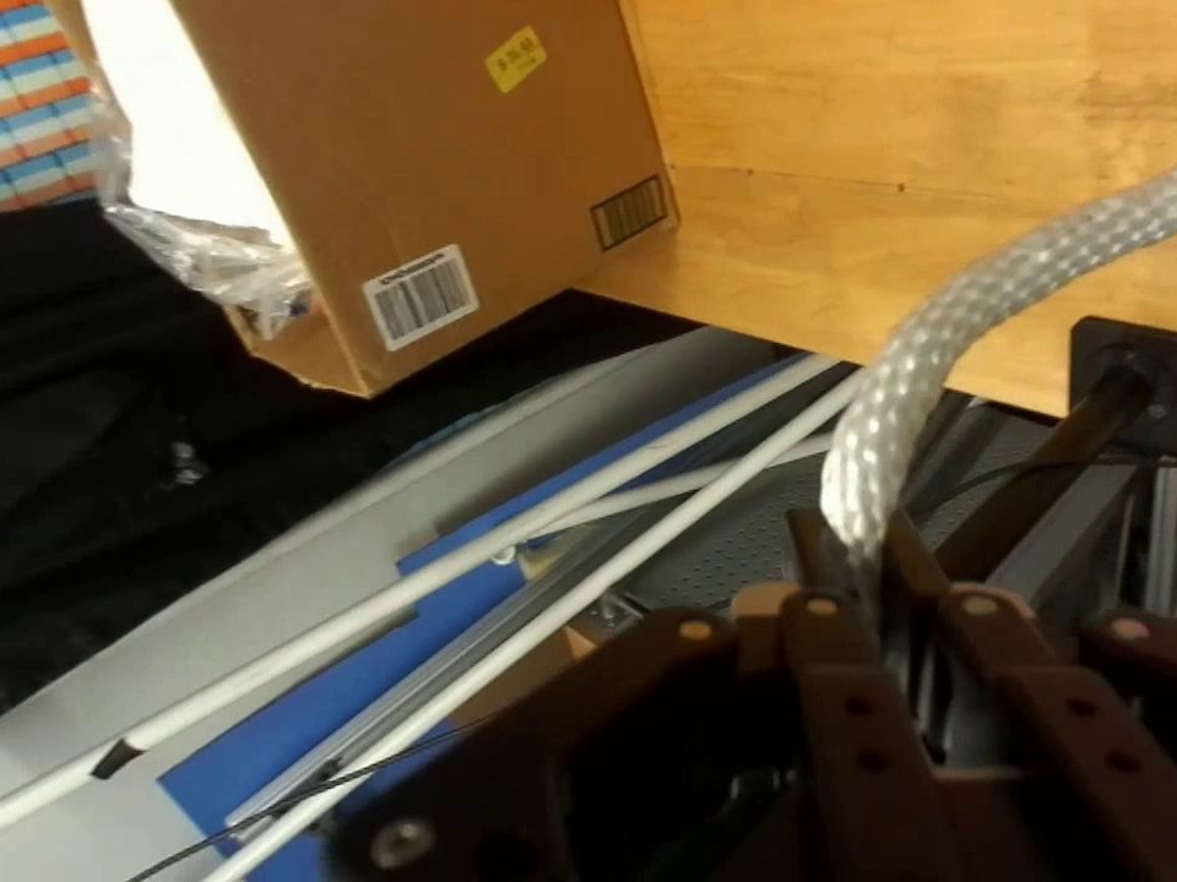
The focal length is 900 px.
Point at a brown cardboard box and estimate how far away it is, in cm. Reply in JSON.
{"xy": [445, 126], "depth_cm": 61.0}
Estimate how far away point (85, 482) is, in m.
0.831
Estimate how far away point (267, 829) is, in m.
1.238
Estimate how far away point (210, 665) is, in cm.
123.1
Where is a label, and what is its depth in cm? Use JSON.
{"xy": [423, 292], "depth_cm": 62.5}
